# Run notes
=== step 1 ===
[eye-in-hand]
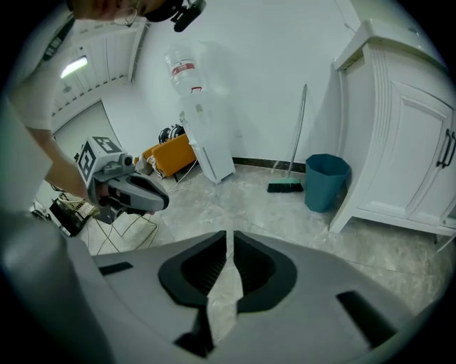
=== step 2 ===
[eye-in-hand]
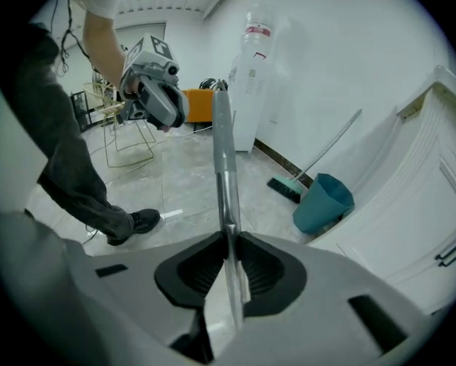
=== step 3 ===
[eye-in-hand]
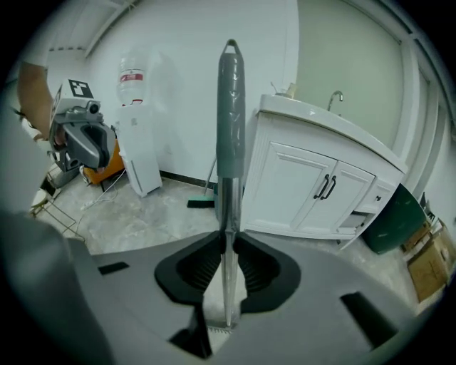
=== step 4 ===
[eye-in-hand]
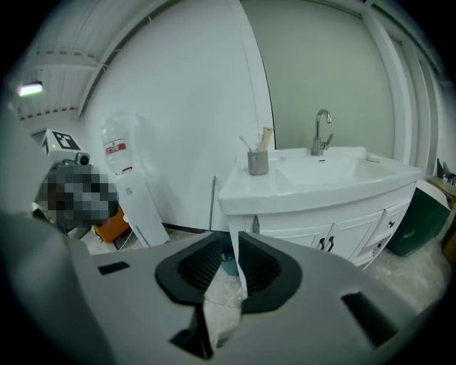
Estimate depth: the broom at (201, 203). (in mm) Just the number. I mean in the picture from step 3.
925
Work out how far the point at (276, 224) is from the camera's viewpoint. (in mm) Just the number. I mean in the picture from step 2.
582
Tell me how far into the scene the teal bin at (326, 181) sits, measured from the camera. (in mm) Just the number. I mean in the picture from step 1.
384
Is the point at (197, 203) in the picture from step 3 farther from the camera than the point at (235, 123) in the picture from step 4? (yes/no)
Yes
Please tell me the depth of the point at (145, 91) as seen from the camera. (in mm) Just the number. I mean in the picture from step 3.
684
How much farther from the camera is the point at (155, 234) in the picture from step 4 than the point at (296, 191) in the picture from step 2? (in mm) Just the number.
285
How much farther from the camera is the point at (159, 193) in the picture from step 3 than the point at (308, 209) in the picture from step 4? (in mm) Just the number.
781
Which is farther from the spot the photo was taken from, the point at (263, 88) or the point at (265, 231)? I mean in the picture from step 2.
point at (263, 88)
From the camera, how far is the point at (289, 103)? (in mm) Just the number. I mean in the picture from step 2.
758
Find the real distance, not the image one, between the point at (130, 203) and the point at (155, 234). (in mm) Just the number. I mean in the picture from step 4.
439
